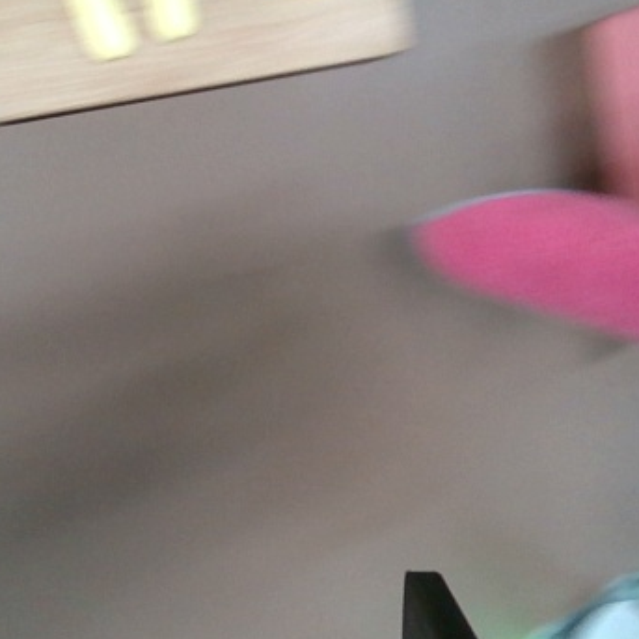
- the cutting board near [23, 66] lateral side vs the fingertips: Left
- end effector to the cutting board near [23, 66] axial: 30.2 centimeters
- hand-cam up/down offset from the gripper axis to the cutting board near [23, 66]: Up: 19.0 centimeters
